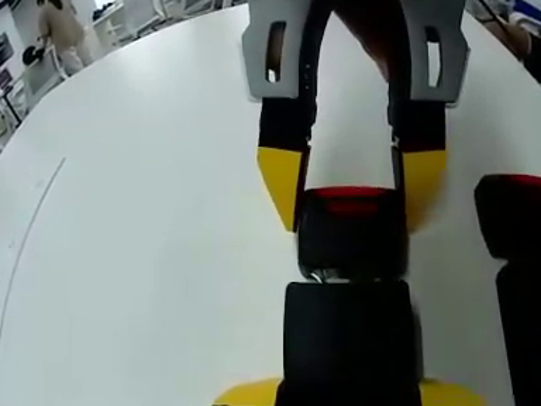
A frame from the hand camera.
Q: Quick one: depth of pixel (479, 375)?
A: 0.097m.
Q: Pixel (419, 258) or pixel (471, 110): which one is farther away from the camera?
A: Pixel (471, 110).
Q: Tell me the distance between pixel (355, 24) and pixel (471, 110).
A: 0.139m.
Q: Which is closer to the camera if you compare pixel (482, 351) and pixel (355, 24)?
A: Pixel (482, 351).
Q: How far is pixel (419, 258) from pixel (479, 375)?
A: 0.070m.
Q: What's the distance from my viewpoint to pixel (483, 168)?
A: 0.164m.
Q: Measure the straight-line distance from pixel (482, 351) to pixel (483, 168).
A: 0.124m.
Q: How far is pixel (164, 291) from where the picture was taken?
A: 0.169m.
